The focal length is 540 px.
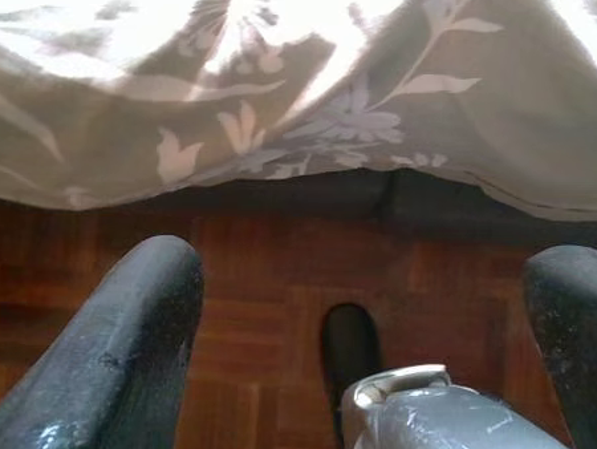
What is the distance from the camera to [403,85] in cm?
28.7

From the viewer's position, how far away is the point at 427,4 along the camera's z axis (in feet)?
0.869

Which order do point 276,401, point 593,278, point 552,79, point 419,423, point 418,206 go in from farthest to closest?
point 276,401
point 418,206
point 552,79
point 419,423
point 593,278

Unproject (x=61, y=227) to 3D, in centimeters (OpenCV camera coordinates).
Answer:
(-31.9, 0.5, 73.6)

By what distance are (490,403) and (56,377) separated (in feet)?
0.759

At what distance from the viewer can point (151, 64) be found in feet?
0.960

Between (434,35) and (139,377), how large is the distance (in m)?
0.248

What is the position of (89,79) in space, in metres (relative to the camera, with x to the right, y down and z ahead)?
(-0.114, -0.079, 0.300)

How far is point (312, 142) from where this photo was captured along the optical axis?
1.134ft

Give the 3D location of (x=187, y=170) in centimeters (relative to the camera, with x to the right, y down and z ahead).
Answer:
(-7.2, -3.5, 35.1)

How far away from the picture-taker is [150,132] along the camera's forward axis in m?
0.325

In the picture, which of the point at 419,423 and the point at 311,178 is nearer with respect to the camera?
the point at 419,423

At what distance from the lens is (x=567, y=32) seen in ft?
0.868

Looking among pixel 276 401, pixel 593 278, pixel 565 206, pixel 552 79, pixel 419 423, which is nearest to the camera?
pixel 593 278

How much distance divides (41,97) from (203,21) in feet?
0.347

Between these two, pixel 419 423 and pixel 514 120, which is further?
pixel 514 120

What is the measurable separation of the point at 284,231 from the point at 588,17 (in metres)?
0.496

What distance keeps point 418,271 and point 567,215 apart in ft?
0.969

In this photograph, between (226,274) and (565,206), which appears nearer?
(565,206)

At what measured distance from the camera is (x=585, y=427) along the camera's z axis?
8.1 cm

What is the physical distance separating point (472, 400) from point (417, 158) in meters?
0.172

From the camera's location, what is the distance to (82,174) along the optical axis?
1.210ft

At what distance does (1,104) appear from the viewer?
321 millimetres
